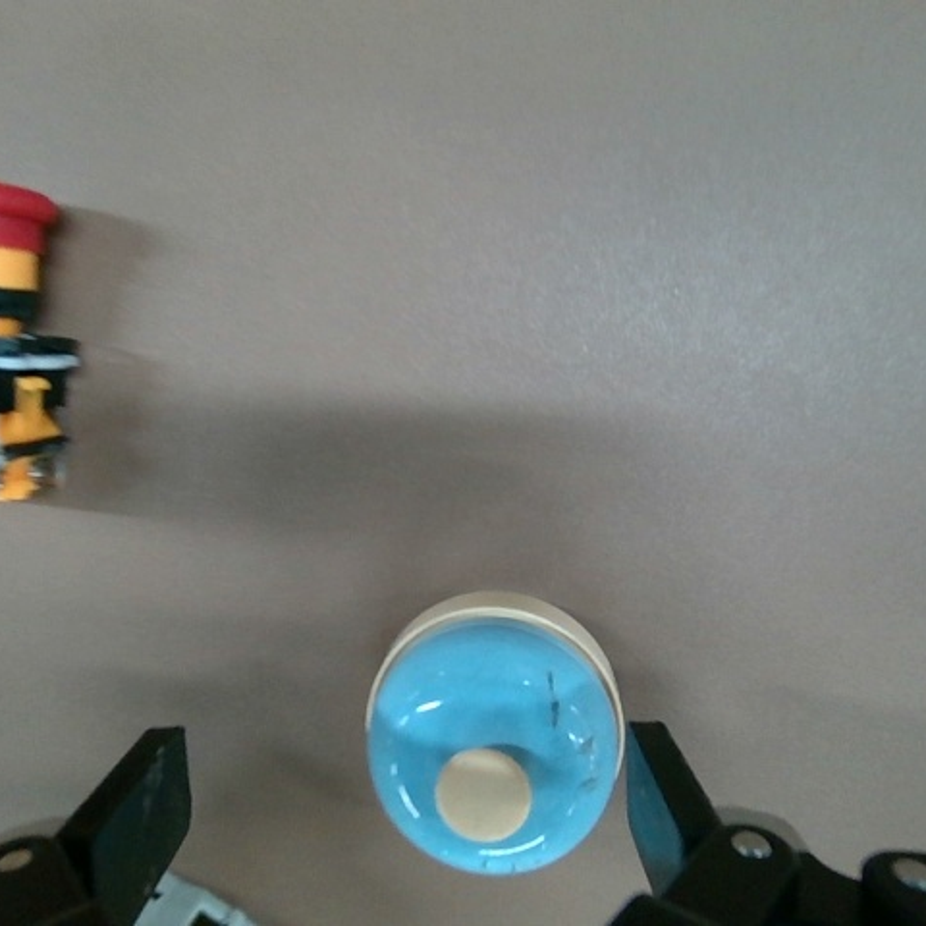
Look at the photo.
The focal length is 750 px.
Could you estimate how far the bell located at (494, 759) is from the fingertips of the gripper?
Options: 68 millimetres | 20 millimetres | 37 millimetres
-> 20 millimetres
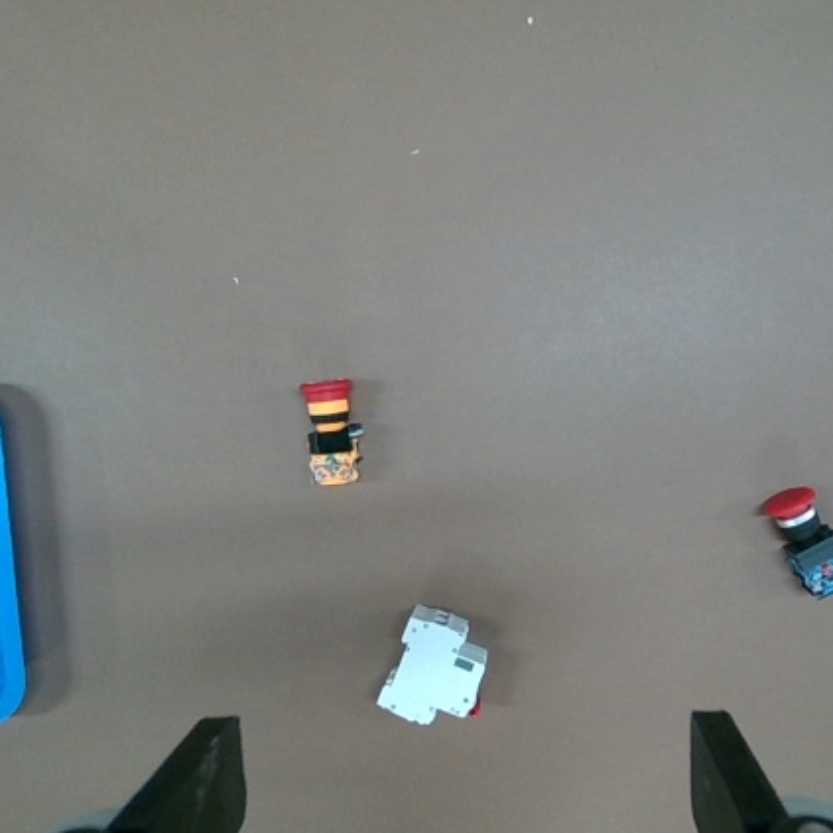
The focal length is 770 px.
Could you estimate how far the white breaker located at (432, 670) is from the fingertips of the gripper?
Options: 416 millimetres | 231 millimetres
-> 416 millimetres
